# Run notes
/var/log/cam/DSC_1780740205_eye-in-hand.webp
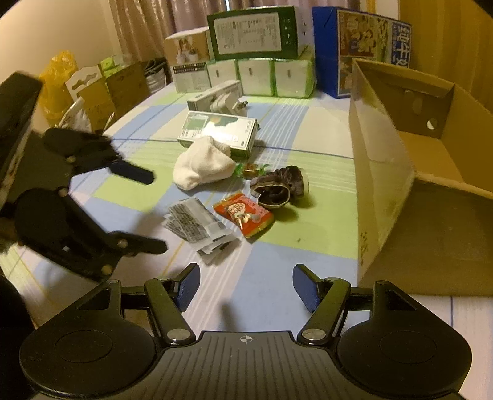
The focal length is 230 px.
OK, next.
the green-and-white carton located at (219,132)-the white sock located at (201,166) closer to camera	the white sock
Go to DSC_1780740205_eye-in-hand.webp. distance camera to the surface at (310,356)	4.9cm
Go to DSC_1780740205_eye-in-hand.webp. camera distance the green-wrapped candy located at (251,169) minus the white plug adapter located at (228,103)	-6.0cm
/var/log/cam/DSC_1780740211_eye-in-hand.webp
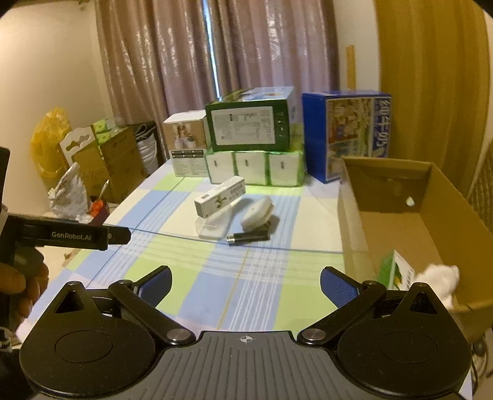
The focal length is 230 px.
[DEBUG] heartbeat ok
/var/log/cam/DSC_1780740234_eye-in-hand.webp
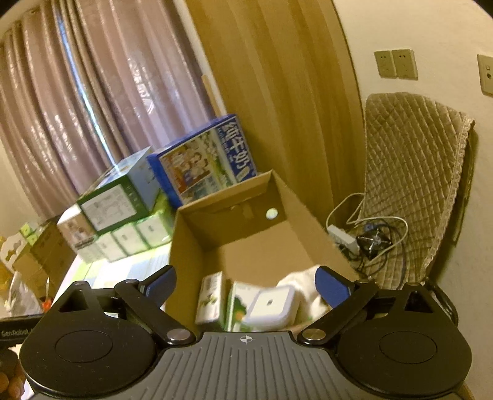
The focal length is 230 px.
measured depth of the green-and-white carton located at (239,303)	32.0cm
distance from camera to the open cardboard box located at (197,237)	50.2cm
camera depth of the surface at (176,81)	128.7cm
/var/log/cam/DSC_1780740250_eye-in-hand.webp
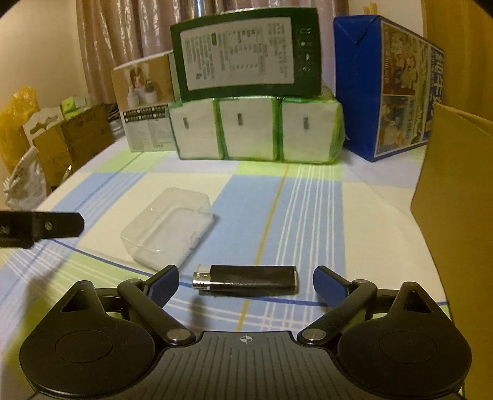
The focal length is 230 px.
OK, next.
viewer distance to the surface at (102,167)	39.1cm
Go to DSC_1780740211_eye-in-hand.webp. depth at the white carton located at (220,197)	47.6cm
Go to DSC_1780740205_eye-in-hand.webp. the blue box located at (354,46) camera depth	37.1cm
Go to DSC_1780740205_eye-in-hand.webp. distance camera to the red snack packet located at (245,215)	24.1cm
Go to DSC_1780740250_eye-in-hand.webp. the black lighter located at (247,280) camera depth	16.9cm
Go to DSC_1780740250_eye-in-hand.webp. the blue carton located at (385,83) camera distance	24.0cm
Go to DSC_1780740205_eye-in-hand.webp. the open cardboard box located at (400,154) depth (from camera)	11.2cm
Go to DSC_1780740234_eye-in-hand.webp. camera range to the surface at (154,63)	120.2cm
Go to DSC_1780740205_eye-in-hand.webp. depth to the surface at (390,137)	13.0cm
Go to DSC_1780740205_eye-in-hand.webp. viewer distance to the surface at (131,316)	17.3cm
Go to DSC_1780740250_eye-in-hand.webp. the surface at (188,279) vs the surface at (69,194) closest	the surface at (188,279)
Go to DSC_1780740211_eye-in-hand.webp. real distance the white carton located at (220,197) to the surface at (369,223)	31.6cm
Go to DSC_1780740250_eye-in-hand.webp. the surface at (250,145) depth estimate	32.5cm
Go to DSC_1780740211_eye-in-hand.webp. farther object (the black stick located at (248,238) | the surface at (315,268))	the black stick located at (248,238)
